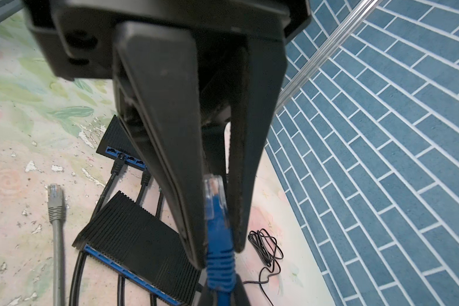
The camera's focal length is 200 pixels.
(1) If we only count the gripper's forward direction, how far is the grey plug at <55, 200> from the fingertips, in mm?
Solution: 126 mm
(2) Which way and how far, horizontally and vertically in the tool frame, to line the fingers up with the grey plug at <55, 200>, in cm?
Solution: 18.4 cm to the left / 4.0 cm down
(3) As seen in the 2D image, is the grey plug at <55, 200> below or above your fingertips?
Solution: above
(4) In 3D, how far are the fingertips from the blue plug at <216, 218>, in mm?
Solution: 35 mm
